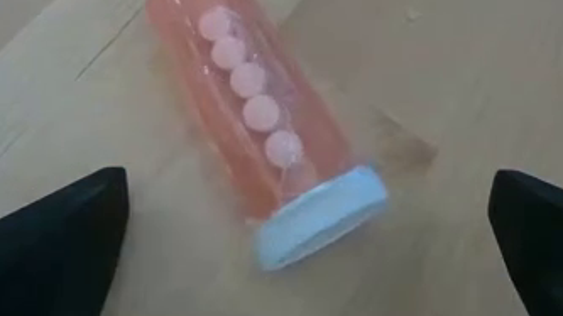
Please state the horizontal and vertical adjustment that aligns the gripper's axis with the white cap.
right: 0.001 metres and down: 0.000 metres
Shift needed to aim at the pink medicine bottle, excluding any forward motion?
left: 0.011 metres and up: 0.011 metres
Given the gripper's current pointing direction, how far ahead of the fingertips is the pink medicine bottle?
about 0.013 metres
